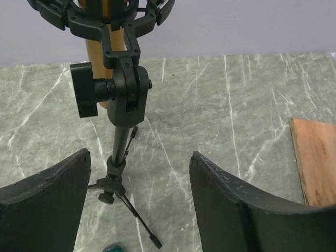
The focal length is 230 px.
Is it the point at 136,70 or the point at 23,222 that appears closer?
the point at 23,222

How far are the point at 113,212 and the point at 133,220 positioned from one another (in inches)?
1.32

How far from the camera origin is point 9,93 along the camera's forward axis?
15.41 inches

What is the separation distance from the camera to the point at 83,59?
456 mm

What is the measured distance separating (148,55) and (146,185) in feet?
0.889

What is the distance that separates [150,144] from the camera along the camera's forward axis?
1.383ft

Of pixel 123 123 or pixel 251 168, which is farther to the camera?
pixel 251 168

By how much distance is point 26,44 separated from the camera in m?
0.389

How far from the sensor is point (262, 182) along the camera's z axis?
17.64 inches

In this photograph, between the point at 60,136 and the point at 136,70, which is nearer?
the point at 136,70

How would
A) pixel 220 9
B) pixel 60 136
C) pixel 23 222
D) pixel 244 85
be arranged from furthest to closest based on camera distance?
pixel 244 85
pixel 220 9
pixel 60 136
pixel 23 222

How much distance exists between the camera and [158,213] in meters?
0.376

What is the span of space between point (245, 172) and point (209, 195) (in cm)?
37.2

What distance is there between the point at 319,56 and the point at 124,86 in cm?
70.8

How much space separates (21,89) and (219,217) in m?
0.433

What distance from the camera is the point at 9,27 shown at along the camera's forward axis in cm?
35.4

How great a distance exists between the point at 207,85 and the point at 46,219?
46.3cm

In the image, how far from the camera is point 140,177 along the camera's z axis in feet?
1.286

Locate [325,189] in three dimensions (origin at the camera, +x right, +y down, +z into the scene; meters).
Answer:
(0.297, 0.120, 0.462)

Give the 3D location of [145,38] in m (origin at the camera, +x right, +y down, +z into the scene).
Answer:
(-0.046, -0.170, 0.455)

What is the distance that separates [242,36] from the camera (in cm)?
52.4

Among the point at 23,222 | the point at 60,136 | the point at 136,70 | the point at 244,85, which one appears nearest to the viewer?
the point at 23,222

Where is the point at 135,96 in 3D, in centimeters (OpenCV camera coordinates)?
(-1.6, -1.4, 11.1)
